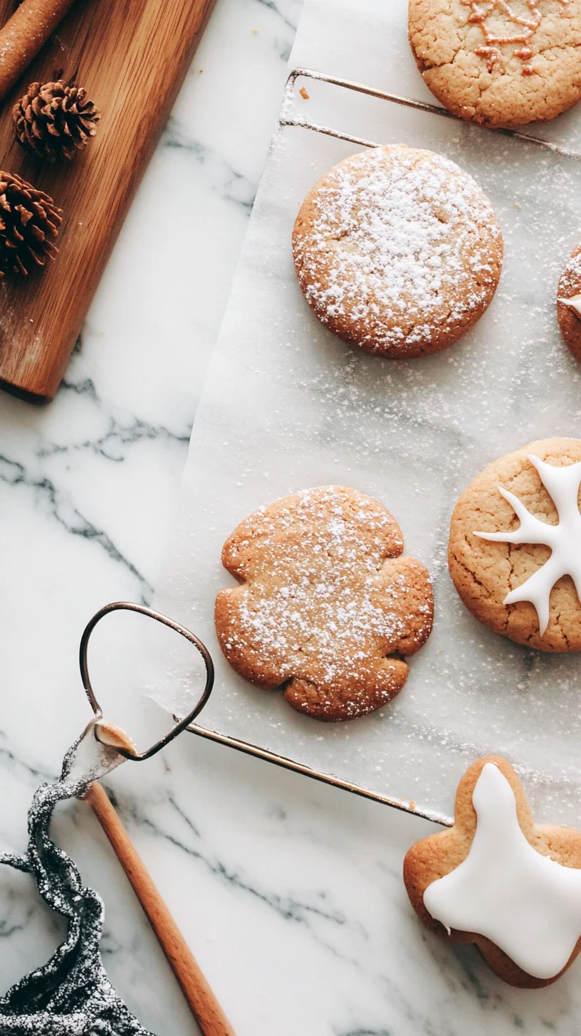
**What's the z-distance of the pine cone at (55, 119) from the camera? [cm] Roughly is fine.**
39 cm

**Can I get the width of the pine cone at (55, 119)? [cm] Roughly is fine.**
3 cm

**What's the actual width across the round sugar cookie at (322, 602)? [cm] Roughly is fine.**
7 cm

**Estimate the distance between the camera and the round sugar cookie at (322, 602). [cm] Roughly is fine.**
39 cm

